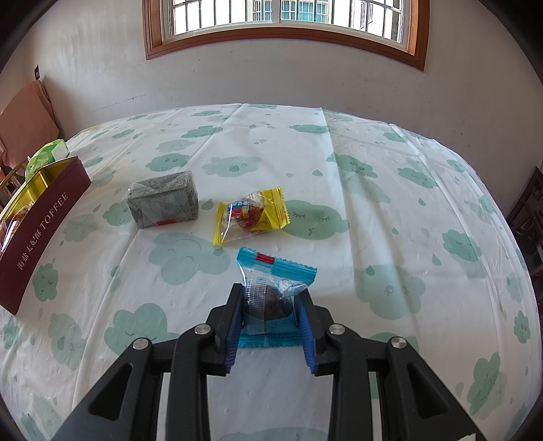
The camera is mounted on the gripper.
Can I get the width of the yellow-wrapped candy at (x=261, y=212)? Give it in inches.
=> Looks like 1.1 inches.
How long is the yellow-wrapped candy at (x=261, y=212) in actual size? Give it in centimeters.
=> About 5.8 centimeters, I think.
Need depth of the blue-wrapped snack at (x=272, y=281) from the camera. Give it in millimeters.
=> Its depth is about 107 millimeters.
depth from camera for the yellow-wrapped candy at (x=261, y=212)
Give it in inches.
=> It's 5.8 inches away.
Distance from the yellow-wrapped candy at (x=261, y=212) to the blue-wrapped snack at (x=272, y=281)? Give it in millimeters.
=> Approximately 58 millimeters.
